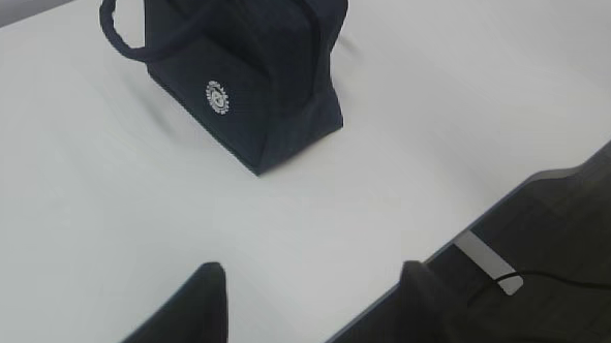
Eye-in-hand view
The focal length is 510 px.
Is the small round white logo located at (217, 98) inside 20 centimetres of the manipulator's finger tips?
No
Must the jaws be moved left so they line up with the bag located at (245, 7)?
Yes
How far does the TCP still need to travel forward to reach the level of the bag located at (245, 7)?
318 millimetres
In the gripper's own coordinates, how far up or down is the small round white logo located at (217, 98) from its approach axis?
Down by 41 millimetres
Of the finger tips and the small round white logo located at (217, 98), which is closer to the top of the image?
The small round white logo located at (217, 98)
